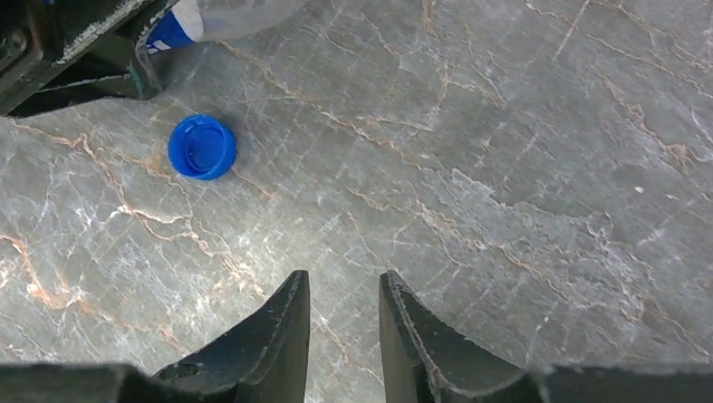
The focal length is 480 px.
Relative to the camera, point x=316, y=102 sits at a depth of 0.24 meters.
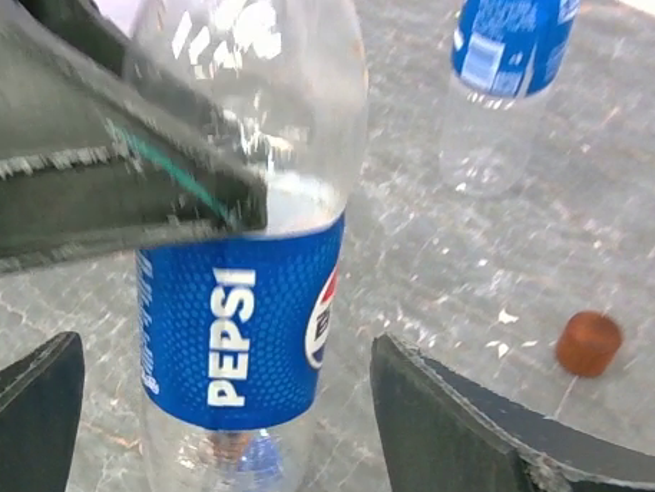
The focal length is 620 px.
Relative to the camera, point x=520, y=382 sits at a depth of 0.39 meters.
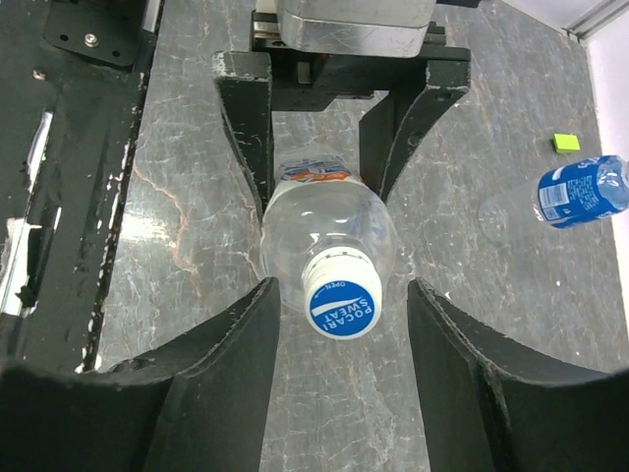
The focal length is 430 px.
Relative to the camera, point x=239, y=196 sits at a depth of 0.42 meters.
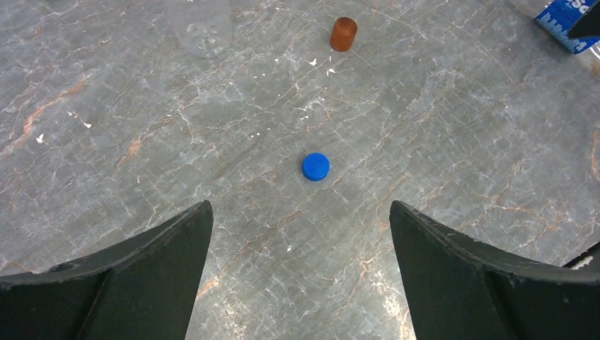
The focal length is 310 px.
Relative to the camera, point x=209, y=125 sits at a depth of 0.34 meters.
